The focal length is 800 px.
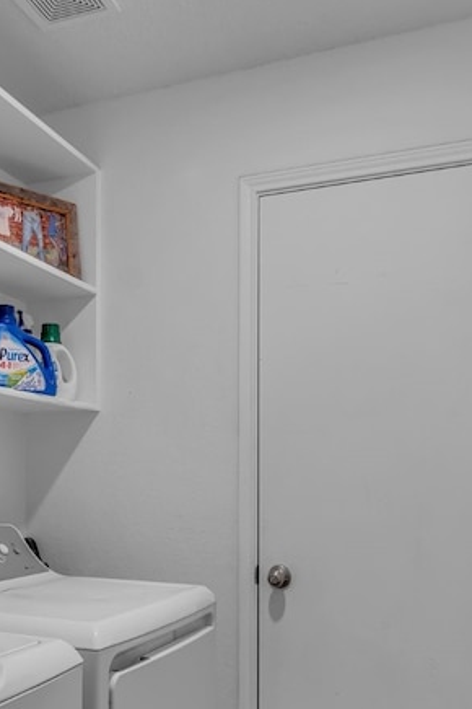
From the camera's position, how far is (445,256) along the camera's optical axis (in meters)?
2.27

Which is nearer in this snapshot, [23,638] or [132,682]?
[23,638]

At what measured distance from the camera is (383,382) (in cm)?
226

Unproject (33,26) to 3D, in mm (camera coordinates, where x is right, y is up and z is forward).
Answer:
(-545, 851, 2255)

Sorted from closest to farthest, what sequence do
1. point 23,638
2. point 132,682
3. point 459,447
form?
point 23,638, point 132,682, point 459,447

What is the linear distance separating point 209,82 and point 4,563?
1.55m

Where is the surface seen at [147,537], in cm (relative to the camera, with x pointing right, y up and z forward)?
(-27, -56, 240)

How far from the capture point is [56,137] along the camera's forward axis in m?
2.38

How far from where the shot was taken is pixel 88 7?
2187mm

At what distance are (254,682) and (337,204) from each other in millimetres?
1376

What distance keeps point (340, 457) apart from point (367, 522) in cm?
19

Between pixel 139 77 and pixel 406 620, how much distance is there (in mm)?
1753

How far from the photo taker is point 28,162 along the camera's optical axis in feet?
8.28

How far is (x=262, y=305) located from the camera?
241cm

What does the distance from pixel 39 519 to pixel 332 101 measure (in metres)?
1.52

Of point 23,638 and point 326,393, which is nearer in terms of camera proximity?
point 23,638

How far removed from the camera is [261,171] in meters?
2.48

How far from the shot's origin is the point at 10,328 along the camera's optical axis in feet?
7.21

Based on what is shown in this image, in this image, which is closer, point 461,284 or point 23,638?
point 23,638

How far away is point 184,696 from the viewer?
176 centimetres

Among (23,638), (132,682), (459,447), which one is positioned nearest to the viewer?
(23,638)

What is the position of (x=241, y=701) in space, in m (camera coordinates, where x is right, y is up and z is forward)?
(0.02, -1.00, 2.21)

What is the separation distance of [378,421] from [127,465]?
77cm
